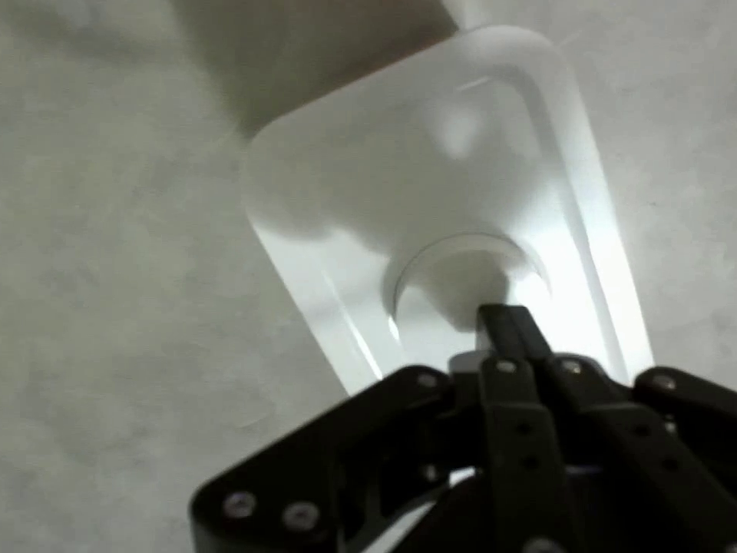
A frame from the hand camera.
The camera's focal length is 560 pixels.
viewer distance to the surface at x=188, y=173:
34 cm
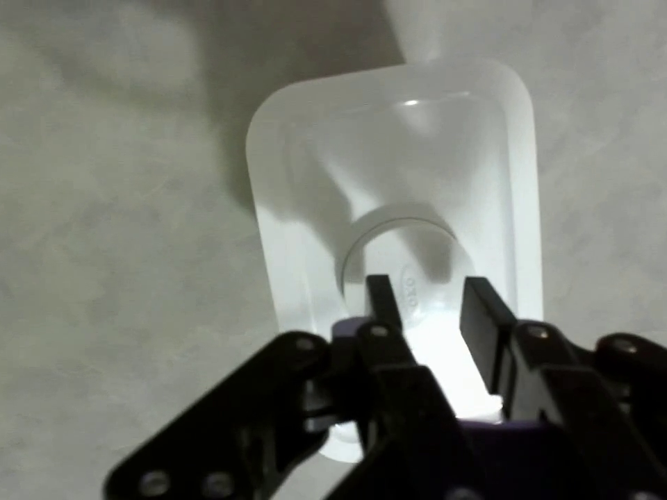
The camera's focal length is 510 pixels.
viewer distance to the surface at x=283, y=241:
20 cm
